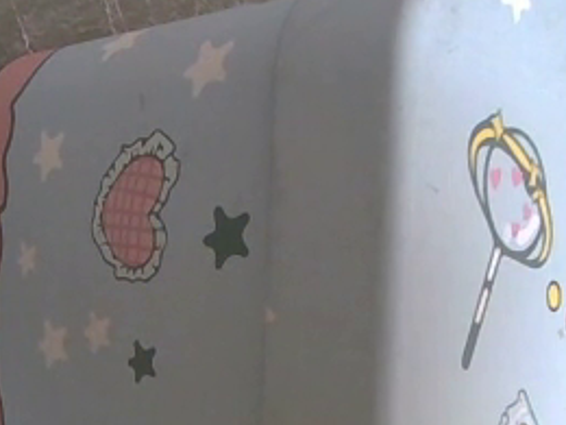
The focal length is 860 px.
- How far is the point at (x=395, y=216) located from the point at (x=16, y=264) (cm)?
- 6cm.
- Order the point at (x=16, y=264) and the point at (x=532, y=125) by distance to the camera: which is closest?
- The point at (x=532, y=125).
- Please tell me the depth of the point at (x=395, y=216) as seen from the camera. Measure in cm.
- 8cm.
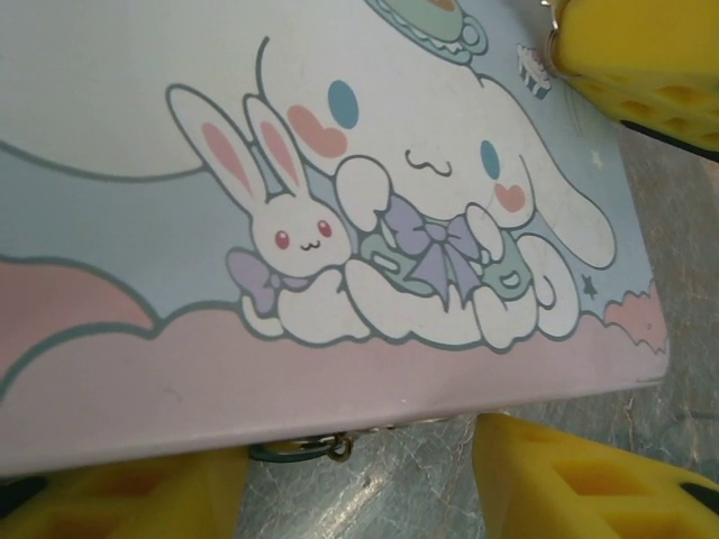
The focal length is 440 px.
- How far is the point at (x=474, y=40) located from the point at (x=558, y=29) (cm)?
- 3cm.
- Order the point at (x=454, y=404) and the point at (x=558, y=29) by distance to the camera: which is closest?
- The point at (x=454, y=404).
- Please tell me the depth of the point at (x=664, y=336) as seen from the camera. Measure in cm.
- 11cm.
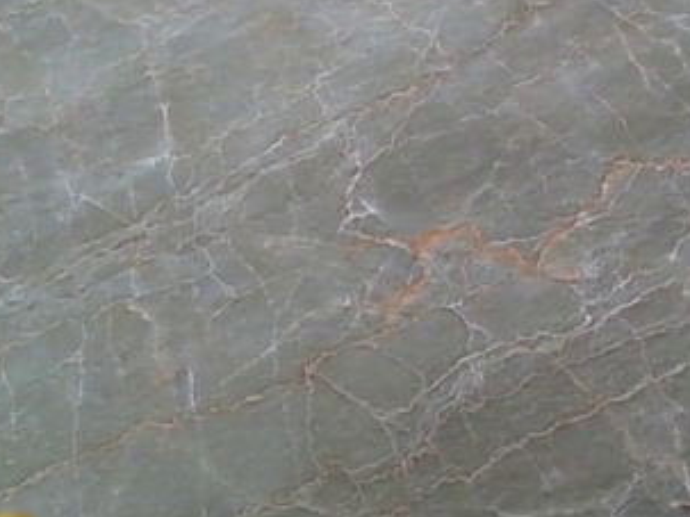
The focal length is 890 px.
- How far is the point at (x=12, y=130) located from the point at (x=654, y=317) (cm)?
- 19cm.
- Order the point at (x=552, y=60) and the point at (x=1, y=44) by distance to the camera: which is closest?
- The point at (x=552, y=60).
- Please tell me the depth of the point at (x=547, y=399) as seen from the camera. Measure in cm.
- 18cm.
